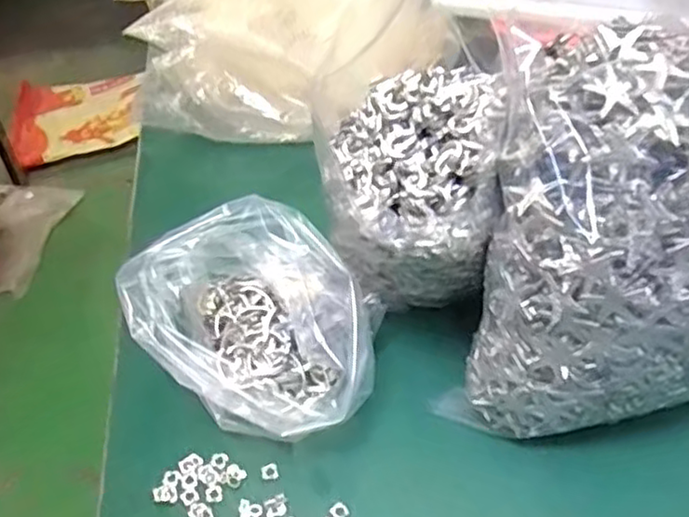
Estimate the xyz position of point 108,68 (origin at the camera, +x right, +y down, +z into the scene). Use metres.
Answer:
(-0.717, -0.577, 2.080)

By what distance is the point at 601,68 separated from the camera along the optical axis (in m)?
0.35

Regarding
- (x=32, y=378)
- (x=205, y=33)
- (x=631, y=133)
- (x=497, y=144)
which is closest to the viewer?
(x=631, y=133)

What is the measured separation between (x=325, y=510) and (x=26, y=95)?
196.1 centimetres

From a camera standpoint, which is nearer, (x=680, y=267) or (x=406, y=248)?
(x=680, y=267)

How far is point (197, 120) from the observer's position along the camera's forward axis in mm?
667

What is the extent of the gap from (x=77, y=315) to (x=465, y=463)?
121.6 centimetres

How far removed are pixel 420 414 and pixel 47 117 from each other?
1.79 metres

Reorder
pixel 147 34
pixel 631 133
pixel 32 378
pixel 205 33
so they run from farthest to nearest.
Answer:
pixel 32 378 > pixel 147 34 > pixel 205 33 > pixel 631 133

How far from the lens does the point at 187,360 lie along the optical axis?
42.5 centimetres

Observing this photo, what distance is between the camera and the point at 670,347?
36.8 centimetres

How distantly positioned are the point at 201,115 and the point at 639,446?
1.530 feet

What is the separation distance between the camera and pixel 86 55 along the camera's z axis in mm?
2079

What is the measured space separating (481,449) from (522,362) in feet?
0.25

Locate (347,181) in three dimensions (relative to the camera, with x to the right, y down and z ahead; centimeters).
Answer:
(0.2, -4.8, 42.7)

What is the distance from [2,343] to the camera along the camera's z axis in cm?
140.4

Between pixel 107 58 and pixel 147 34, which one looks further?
pixel 107 58

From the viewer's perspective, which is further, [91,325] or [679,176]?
[91,325]

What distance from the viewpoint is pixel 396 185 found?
0.41 meters

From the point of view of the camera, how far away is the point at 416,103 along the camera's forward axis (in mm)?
410

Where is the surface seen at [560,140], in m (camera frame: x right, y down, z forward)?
(0.110, -0.060, 0.356)

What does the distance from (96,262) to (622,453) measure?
135.8cm

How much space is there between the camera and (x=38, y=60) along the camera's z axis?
2050 millimetres
